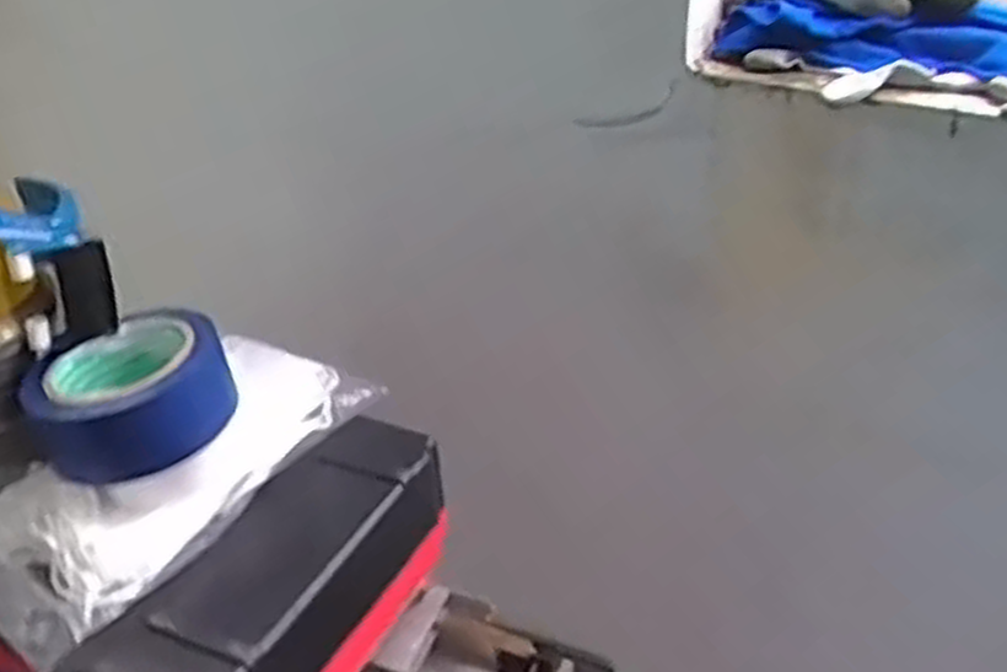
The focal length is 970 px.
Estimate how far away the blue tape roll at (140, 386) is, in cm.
58.0
